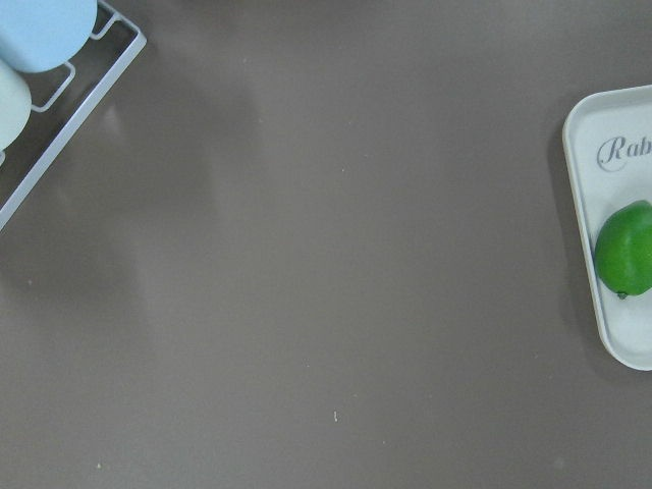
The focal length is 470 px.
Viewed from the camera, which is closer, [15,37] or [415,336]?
[15,37]

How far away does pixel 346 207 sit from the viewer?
385 mm

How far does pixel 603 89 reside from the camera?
15.51 inches

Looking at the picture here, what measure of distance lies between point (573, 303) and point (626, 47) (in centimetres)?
22.1

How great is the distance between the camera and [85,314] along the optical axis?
14.83 inches

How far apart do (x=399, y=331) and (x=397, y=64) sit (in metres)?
0.220

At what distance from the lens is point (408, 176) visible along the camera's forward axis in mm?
387

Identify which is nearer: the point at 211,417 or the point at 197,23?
the point at 211,417

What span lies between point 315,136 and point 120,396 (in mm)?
260

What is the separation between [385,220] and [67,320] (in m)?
0.267

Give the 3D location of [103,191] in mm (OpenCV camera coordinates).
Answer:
(-181, -45, 385)

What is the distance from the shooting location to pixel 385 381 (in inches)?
14.75

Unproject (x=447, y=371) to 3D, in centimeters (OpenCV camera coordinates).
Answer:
(9.7, 9.9, 37.6)

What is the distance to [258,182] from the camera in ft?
1.267

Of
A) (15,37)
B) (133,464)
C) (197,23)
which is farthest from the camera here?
(197,23)

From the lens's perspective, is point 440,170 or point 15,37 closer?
point 15,37

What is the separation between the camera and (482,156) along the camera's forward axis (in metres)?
0.389

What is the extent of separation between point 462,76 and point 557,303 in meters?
0.201

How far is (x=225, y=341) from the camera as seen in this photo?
37.6cm

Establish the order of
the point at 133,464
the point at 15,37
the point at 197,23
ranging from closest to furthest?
1. the point at 15,37
2. the point at 133,464
3. the point at 197,23

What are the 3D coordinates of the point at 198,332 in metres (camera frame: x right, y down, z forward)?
(-0.102, 0.068, 0.376)

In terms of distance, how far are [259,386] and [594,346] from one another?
0.269m

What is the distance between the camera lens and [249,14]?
39.7 cm
